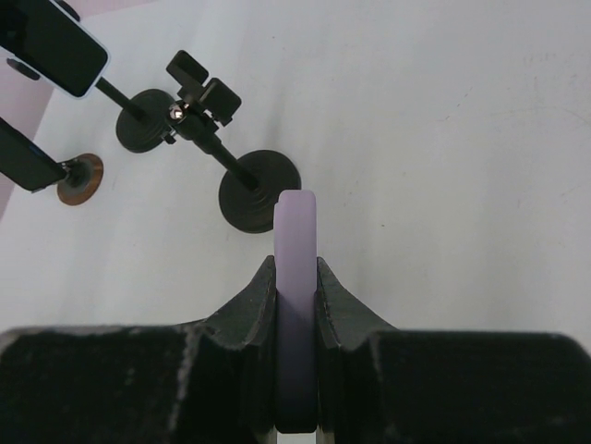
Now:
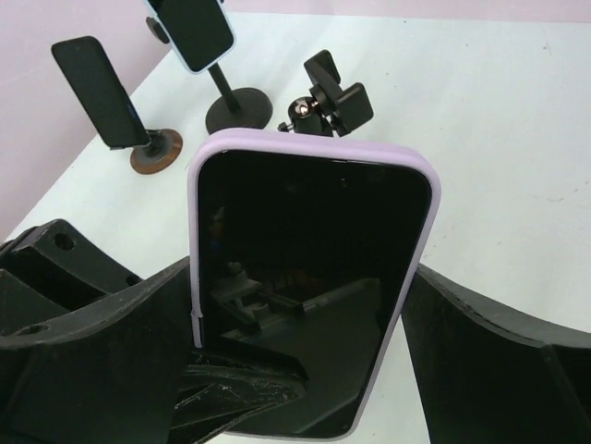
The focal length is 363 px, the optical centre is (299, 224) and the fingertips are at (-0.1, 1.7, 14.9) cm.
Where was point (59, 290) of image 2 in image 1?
out of view
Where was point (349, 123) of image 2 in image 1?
[222, 115]
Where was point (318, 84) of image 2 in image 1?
[182, 87]
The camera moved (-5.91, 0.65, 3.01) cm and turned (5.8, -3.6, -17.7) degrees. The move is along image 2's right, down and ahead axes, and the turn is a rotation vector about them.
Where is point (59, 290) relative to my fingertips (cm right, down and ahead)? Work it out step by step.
Match in image 1: out of view, so can't triangulate
Estimated depth ≈ 14.3 cm
Right of the camera = (x − centre x) × depth / focal length = (59 − 299) × 14.3 / 363 = -9.5 cm
Down from the camera = (y − centre y) × depth / focal length = (290 − 224) × 14.3 / 363 = 2.6 cm
From the fingertips = (right, down, depth) − fingertips = (-9.5, 2.6, 14.3) − (-0.1, 1.7, 14.9) = (-9.4, 0.9, -0.6) cm
Would closing now pinch that exact spot? no
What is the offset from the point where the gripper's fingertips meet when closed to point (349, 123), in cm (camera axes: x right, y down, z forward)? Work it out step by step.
Match in image 1: (222, 115)
Lens distortion: small
Corrected for the turn = (222, 115) rotated by (-5.8, 3.6, 17.7) degrees = (277, 140)
Parallax in x = 277 − 349 = -72 px
Pixels from centre = 277 − 299 = -22 px
Depth = (focal length × move right − pixels from centre × move ahead) / parallax = (363 × (-5.91) − (-22) × 3.01) / (-72) = (-2145.33 − (-66.22)) / (-72) = -2079.11 / (-72) = 28.9 cm
Right of the camera = (x − centre x) × depth / focal length = (349 − 299) × 28.9 / 363 = 4.0 cm
Down from the camera = (y − centre y) × depth / focal length = (123 − 224) × 28.9 / 363 = -8.0 cm
From the fingertips = (right, down, depth) − fingertips = (4.0, -8.0, 28.9) − (-0.1, 1.7, 14.9) = (4.1, -9.7, 14.0) cm
Would closing now pinch that exact spot? no
